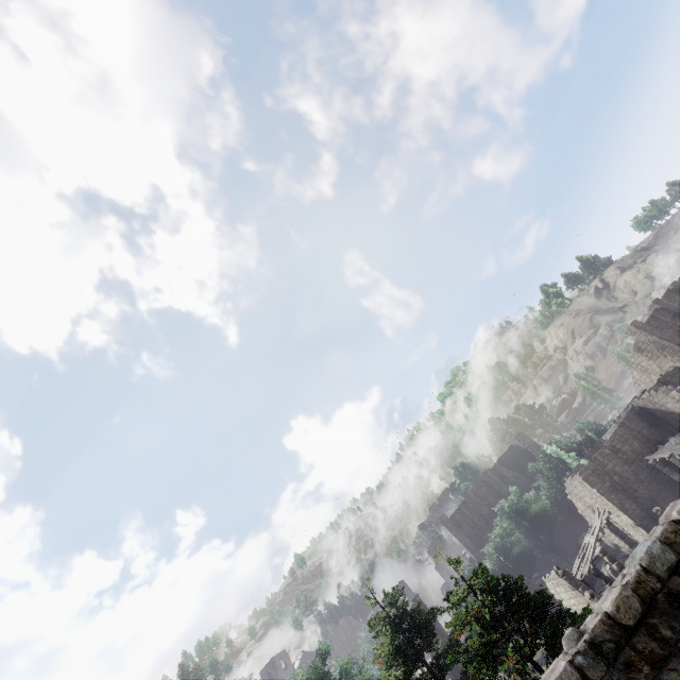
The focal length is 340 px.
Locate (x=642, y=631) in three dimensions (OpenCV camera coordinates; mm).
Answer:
(5327, 5140, 5992)

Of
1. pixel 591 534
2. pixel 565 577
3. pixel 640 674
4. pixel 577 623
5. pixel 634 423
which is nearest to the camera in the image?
pixel 640 674

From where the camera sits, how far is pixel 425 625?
64.6 ft

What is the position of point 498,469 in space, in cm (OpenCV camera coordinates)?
(2425, 1971, 5191)

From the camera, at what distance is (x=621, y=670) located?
5.77 m

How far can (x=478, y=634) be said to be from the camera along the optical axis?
37.2 ft

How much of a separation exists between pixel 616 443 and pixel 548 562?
24055 millimetres

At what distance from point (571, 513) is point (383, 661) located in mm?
42244

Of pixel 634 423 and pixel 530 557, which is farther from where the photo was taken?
pixel 530 557

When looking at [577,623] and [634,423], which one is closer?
[577,623]

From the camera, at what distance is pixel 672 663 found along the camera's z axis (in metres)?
5.70

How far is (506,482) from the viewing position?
167 ft

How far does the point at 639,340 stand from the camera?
39219 mm

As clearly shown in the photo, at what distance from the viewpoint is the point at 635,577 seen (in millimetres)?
6422

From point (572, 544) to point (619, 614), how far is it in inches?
2047

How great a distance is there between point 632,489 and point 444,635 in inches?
921

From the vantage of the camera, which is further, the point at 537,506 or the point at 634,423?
the point at 537,506

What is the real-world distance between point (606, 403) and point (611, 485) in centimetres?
5989

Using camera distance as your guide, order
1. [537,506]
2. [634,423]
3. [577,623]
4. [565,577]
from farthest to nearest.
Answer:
[537,506]
[634,423]
[565,577]
[577,623]

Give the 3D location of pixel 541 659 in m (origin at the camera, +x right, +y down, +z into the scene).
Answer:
(17.92, 28.42, 30.27)

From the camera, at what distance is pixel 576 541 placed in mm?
45375

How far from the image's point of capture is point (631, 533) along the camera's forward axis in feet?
94.5

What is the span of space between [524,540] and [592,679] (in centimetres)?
4098
